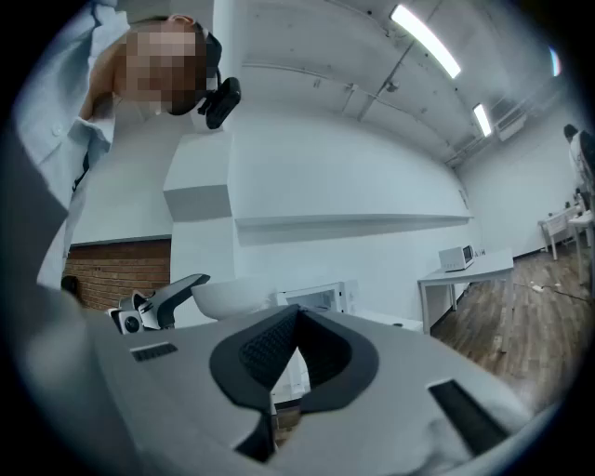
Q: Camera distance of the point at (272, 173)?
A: Looks like 98.3 cm.
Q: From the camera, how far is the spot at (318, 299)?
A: Roughly 91.8 cm from the viewpoint.
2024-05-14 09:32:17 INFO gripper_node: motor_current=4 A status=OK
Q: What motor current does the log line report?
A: 4 A
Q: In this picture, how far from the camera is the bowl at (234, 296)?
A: 12.4 cm or so.
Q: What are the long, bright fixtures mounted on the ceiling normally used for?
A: Lighting the room
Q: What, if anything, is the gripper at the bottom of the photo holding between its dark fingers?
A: The gripper does not appear to be holding anything between its fingers.
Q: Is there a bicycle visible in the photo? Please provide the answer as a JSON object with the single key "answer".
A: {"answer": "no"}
